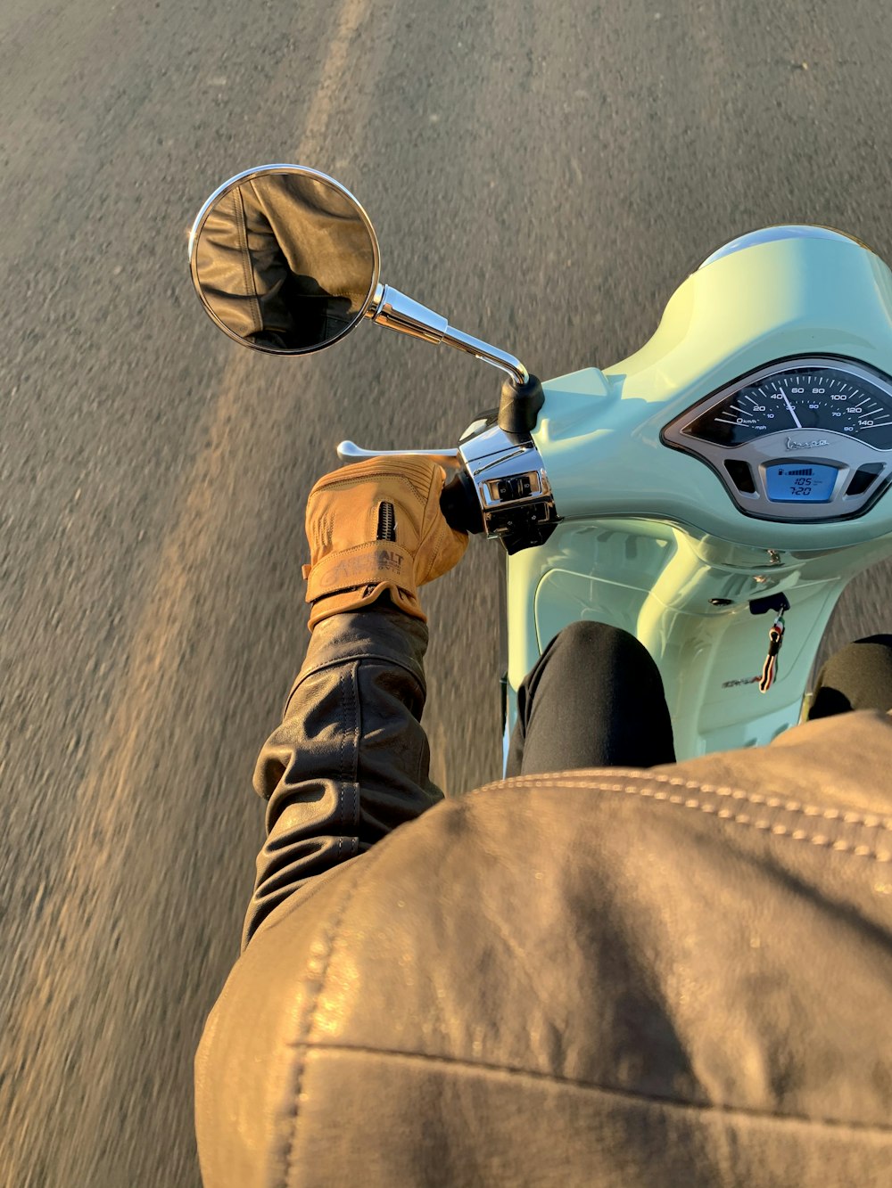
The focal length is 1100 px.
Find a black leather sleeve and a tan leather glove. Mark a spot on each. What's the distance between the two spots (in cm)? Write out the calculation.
Black leather sleeve: at (344, 752), depth ≈ 82.0 cm
Tan leather glove: at (377, 535), depth ≈ 89.7 cm
Offset in the image plane ≈ 16.7 cm
Depth offset = 89.7 - 82.0 = 7.7 cm
Total distance = √(offset in the image plane² + depth offset²) = √(16.7² + 7.7²) = 18.4 cm
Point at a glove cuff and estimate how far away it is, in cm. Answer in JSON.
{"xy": [364, 602], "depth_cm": 89.2}
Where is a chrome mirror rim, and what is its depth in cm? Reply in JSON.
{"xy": [266, 172], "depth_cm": 69.6}
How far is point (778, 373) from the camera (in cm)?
73.4
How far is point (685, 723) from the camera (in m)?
0.994
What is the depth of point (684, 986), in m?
0.464
